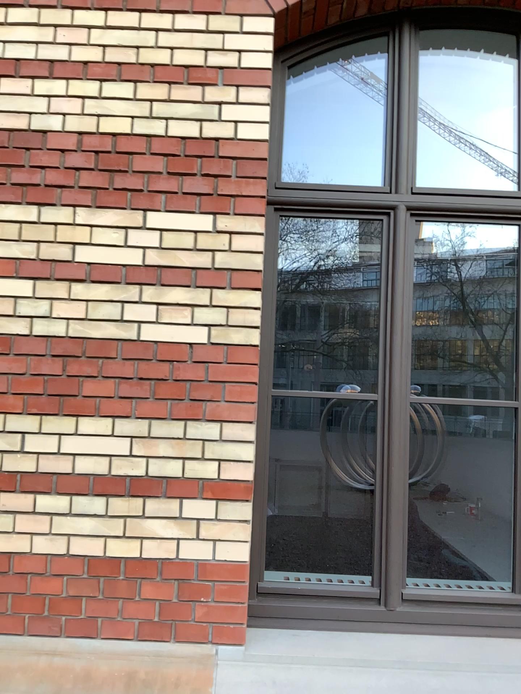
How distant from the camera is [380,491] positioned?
7.66ft

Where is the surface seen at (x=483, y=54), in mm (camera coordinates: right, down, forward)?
(1106, -1412, 2855)

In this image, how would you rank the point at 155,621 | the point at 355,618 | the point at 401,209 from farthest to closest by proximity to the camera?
the point at 401,209 > the point at 355,618 > the point at 155,621

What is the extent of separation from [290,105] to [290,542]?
92.9 inches

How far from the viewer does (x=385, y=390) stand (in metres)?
2.33

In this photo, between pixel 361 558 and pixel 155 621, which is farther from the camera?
pixel 361 558

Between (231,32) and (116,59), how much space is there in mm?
449

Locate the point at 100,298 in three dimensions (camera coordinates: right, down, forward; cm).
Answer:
(-59, -15, 213)

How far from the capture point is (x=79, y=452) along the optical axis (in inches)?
81.8

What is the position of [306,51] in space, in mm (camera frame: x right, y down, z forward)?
(206, -1261, 2525)

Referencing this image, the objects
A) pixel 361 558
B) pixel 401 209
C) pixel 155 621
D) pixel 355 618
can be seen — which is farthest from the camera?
pixel 361 558

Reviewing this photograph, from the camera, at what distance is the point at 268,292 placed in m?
2.38

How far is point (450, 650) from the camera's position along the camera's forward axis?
2064mm

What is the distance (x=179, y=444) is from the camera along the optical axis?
208 cm

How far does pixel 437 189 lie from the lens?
7.96ft

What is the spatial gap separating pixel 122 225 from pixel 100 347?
1.51 ft

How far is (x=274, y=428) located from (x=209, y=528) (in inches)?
21.4

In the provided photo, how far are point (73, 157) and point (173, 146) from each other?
1.25 ft

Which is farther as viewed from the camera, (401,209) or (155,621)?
(401,209)

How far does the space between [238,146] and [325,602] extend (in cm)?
179

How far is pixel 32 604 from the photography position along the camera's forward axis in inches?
80.1

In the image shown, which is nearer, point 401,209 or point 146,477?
point 146,477

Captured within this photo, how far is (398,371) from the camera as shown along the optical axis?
2.33 m
